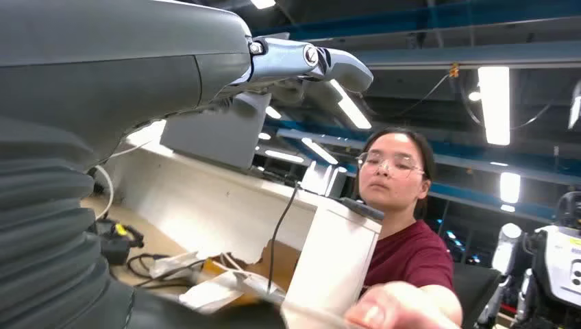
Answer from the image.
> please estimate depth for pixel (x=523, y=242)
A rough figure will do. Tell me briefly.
About 1.8m from the camera.
